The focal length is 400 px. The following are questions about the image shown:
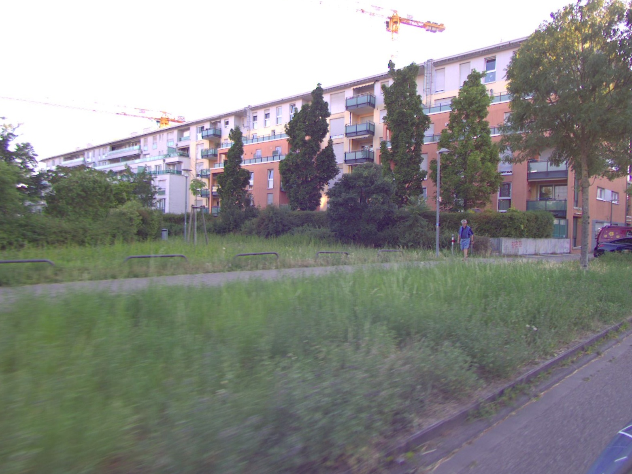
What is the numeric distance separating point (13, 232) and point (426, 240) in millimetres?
18041

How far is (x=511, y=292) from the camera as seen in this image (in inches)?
245

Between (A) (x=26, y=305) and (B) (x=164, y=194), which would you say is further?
(B) (x=164, y=194)

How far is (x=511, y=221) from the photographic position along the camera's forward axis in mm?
21978

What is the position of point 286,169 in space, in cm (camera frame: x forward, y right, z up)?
(3558, -266, 576)

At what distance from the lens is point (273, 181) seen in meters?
46.8

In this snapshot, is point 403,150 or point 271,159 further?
point 271,159

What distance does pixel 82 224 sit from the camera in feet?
52.3

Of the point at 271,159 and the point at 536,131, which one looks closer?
the point at 536,131

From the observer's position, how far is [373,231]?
2254cm

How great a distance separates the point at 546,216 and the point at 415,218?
8609mm

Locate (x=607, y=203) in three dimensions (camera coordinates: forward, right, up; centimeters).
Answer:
(3381, 2416, 269)

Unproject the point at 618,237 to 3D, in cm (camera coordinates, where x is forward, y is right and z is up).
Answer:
(2040, 1513, 0)

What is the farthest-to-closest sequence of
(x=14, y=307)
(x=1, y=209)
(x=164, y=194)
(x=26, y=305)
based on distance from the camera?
1. (x=164, y=194)
2. (x=1, y=209)
3. (x=26, y=305)
4. (x=14, y=307)

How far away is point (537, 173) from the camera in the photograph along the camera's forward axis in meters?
30.3

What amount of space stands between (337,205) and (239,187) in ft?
73.6

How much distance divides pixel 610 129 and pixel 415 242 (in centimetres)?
1014

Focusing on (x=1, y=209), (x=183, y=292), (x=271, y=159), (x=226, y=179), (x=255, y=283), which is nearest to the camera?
(x=183, y=292)

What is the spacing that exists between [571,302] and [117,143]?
86717mm

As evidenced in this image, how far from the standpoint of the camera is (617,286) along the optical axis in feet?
26.2

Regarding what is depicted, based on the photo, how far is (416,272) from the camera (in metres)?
8.06

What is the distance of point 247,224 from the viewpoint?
105 feet

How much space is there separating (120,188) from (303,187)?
48.7 feet
